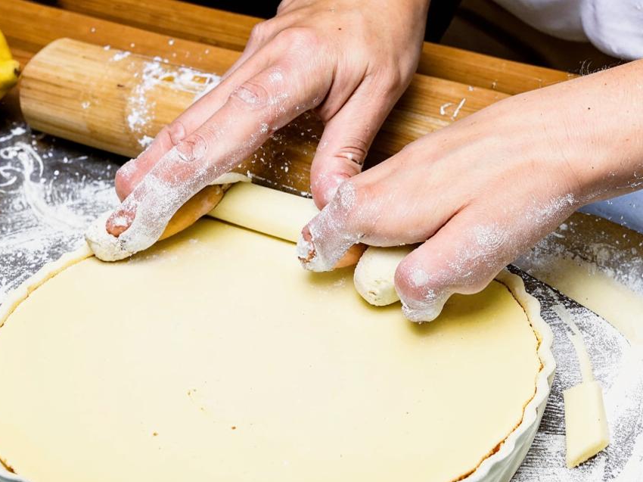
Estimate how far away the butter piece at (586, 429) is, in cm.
73.8
